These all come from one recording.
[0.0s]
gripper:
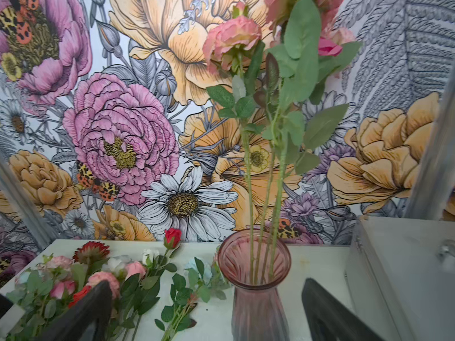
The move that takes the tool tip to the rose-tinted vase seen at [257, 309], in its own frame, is 73 mm right, 192 mm down and 105 mm forward.
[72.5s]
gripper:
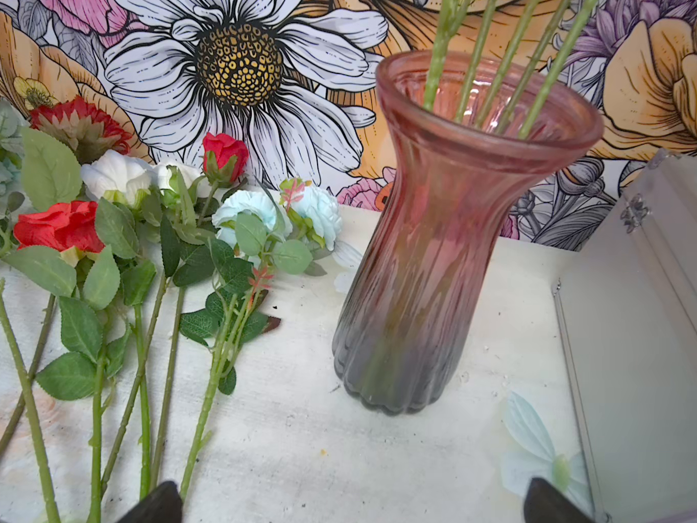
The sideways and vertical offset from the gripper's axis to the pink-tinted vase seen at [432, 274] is 43 mm right and 14 mm up.
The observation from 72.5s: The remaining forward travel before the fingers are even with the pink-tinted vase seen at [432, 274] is 113 mm.
